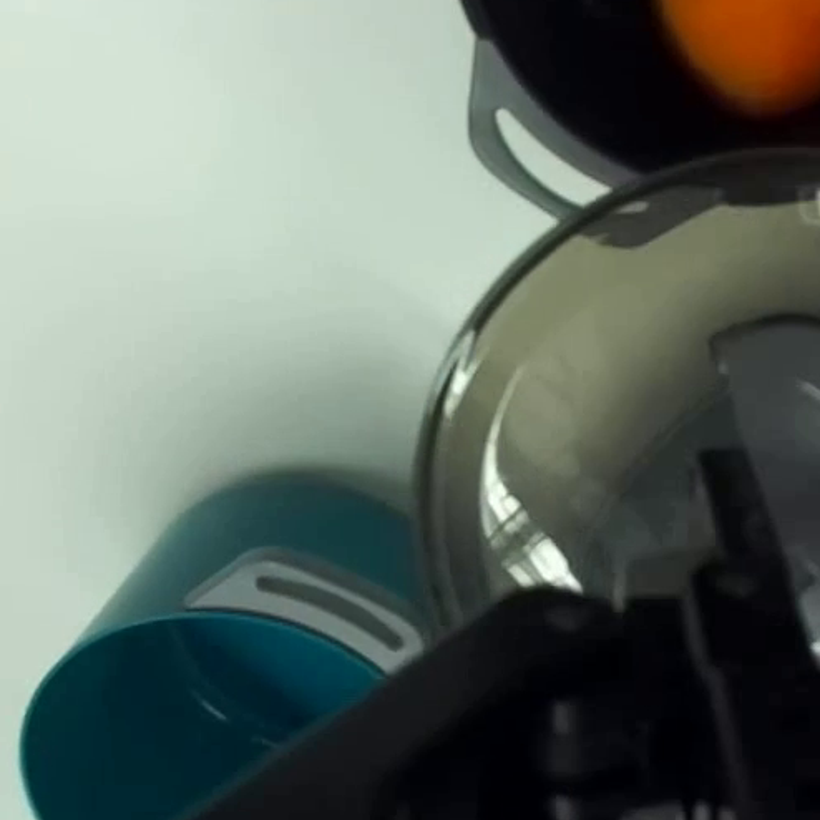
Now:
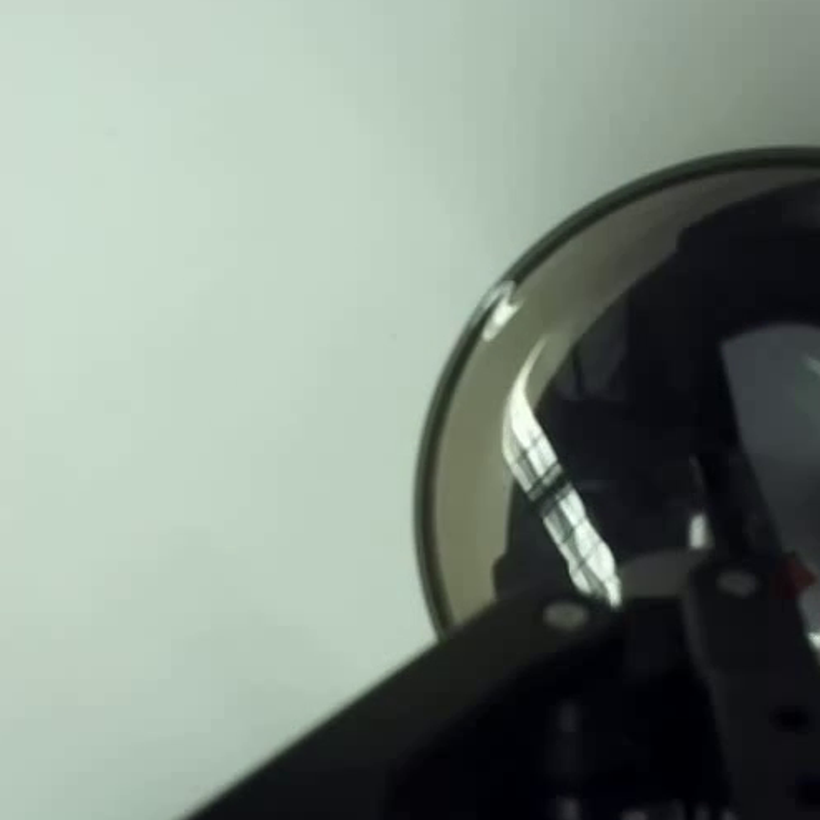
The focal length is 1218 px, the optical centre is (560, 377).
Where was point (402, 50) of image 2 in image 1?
out of view
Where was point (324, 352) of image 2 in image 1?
out of view
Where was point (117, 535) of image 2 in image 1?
[150, 114]
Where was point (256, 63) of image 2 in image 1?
out of view
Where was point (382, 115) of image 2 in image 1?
out of view
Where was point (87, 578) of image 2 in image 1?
[128, 155]
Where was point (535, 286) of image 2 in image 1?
moved
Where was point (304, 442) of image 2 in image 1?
[304, 15]
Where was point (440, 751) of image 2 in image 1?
on the gripper
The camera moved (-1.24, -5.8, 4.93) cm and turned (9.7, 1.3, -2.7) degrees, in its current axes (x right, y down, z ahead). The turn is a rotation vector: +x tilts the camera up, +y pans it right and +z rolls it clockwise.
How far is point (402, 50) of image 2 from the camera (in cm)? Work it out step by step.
Same point in image 1: out of view, so can't triangulate
Depth by eye ≈ 25.5 cm
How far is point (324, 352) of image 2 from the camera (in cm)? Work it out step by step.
Same point in image 1: out of view, so can't triangulate
Depth by eye ≈ 27.3 cm
